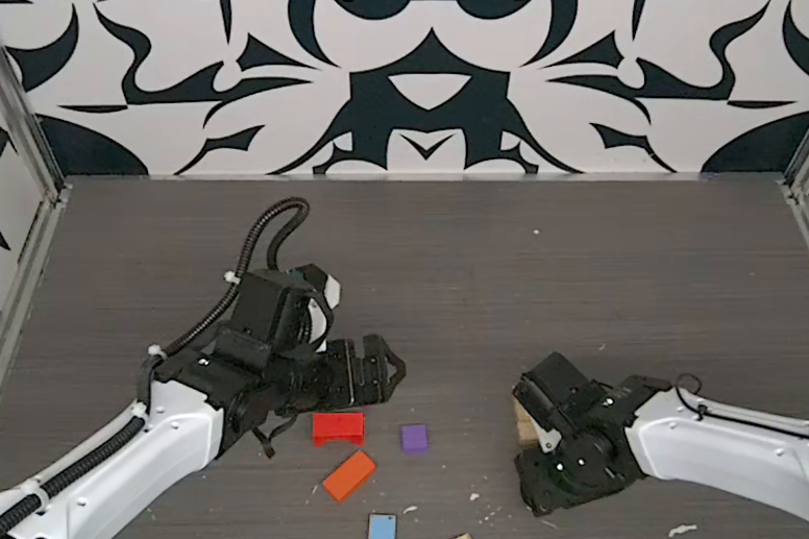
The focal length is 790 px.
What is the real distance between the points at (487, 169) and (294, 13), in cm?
40.0
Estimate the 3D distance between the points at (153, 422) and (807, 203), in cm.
112.1
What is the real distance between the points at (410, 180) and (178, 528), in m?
0.625
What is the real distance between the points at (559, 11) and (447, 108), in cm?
21.3
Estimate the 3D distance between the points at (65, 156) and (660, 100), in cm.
92.8
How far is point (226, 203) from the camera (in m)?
1.238
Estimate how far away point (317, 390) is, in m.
0.752
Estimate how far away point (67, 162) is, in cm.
126.3
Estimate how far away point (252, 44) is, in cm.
110.4
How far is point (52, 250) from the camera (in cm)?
119.8
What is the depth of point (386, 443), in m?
0.952
